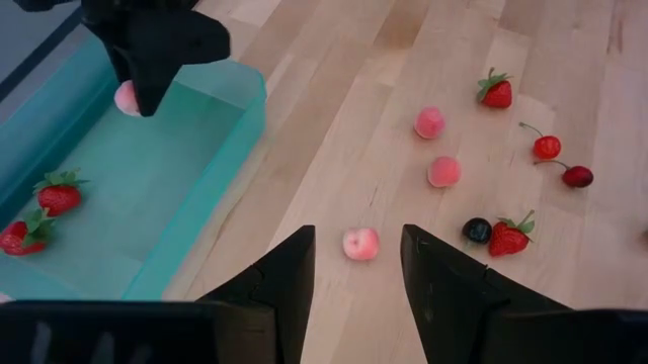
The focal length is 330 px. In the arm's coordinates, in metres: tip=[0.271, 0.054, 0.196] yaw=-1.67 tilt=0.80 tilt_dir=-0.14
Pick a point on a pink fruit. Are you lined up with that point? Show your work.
Pink fruit: at (360, 244)
Going straight down, the gripper lands at: (328, 306)
Error right in the image ≈ 0.027 m
Error up in the image ≈ 0.051 m
Image right, in the arm's axes = (cos(yaw), sin(yaw)) = (cos(-1.67), sin(-1.67)) = (-0.099, -0.995)
Image up, in the arm's axes = (-sin(yaw), cos(yaw)) = (0.995, -0.099)
Move = error right * image right + error up * image up = 0.027 * (-0.099, -0.995) + 0.051 * (0.995, -0.099) = (0.048, -0.032) m
Goal = tip + move = (0.271, 0.054) + (0.048, -0.032) = (0.319, 0.022) m
Length of the move = sqrt(0.048^2 + (-0.032)^2) = 0.058 m
Lined up (within 0.02 m)? 0.058 >= 0.02, so no
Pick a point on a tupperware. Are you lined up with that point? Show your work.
Tupperware: at (152, 192)
Going straight down, the gripper lands at: (328, 306)
Error right in the image ≈ -0.179 m
Error up in the image ≈ 0.107 m
Image right, in the arm's axes = (cos(yaw), sin(yaw)) = (cos(-1.67), sin(-1.67)) = (-0.099, -0.995)
Image up, in the arm's axes = (-sin(yaw), cos(yaw)) = (0.995, -0.099)
Move = error right * image right + error up * image up = -0.179 * (-0.099, -0.995) + 0.107 * (0.995, -0.099) = (0.124, 0.168) m
Goal = tip + move = (0.271, 0.054) + (0.124, 0.168) = (0.395, 0.222) m
Length of the move = sqrt(0.124^2 + 0.168^2) = 0.209 m
Lined up (within 0.02 m)? 0.209 >= 0.02, so no
